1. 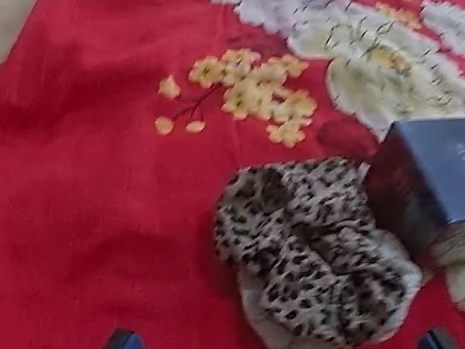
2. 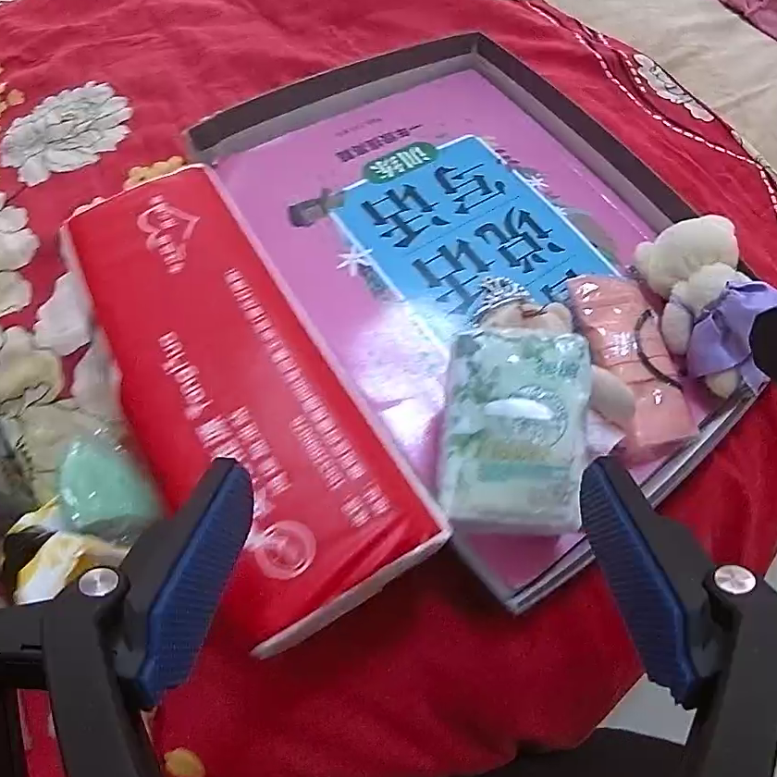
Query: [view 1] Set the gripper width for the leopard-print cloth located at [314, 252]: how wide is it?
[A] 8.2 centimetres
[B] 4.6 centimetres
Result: [A] 8.2 centimetres
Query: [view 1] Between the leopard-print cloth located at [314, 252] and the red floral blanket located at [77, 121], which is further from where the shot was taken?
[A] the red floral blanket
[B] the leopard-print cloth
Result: [A] the red floral blanket
